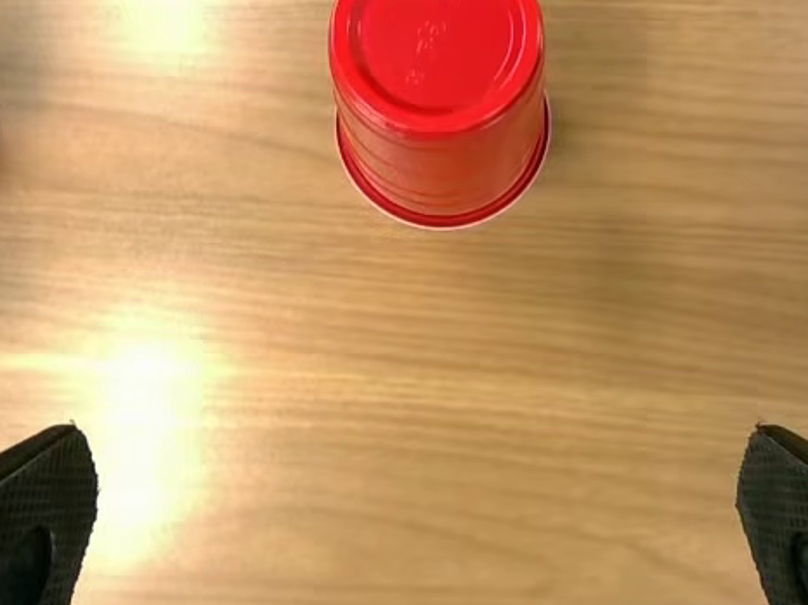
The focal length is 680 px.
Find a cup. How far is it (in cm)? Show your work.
Position in the image: (437, 25)
Edges: (333, 87), (542, 71)
Span in the image = sqrt((542 - 333)^2 + (87 - 71)^2) = 210 px
Physical span ≈ 6.0 cm
Distance = focal length * physical span / span in the image = 680 * 6.0 / 210 = 19.4 cm
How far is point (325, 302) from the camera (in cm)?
30.1
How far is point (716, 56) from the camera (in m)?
0.301
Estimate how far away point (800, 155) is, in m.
0.295
